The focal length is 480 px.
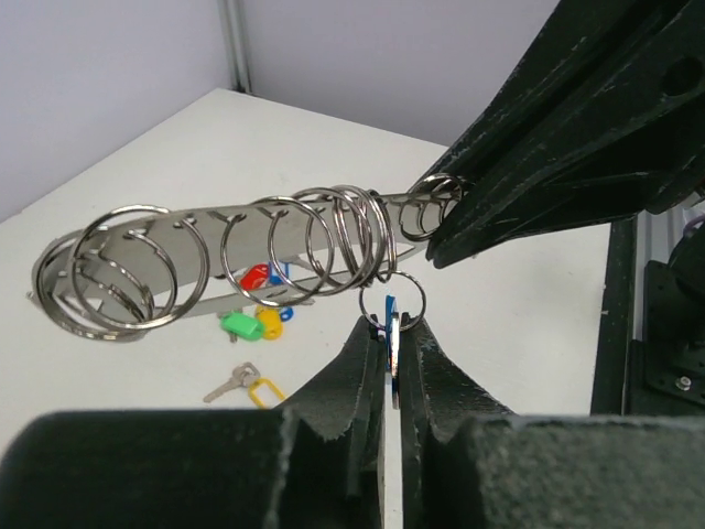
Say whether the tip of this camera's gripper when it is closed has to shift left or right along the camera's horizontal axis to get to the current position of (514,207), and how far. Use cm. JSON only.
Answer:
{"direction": "right", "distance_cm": 3.6}

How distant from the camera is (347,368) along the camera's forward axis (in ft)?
0.316

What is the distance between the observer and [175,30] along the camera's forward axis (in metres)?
0.759

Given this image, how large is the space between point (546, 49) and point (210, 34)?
826 millimetres

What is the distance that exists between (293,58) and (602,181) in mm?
797

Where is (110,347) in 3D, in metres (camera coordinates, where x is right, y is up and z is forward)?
(-0.233, -0.081, 0.487)

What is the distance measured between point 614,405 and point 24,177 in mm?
721

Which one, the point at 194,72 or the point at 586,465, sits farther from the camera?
the point at 194,72

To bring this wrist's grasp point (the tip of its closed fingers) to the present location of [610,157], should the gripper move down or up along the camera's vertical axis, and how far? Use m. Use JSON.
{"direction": "up", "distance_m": 0.053}

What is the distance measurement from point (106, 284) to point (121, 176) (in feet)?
2.129

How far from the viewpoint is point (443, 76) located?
2.445 feet

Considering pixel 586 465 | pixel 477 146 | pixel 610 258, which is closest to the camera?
pixel 586 465

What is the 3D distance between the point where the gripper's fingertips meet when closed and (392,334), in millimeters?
30

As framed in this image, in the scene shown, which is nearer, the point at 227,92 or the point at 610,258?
the point at 610,258

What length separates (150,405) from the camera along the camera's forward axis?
1.458ft

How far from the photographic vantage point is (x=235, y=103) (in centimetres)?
84.4

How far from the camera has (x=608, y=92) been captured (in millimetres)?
114

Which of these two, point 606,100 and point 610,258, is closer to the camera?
point 606,100

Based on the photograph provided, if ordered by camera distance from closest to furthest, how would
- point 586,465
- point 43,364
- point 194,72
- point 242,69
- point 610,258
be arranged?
point 586,465, point 43,364, point 610,258, point 194,72, point 242,69

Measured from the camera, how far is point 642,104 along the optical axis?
11.0 centimetres

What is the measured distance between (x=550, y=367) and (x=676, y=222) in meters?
0.351

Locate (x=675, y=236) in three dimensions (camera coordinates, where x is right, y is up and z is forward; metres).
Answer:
(0.444, 0.039, 0.610)

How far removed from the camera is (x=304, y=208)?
116 mm

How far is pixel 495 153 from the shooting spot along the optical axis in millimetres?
138

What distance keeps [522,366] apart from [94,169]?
620 millimetres

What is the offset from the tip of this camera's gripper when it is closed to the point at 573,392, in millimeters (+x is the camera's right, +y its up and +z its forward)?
(201, -105, 296)

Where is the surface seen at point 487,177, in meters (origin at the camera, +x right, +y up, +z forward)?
(0.039, 0.025, 0.136)
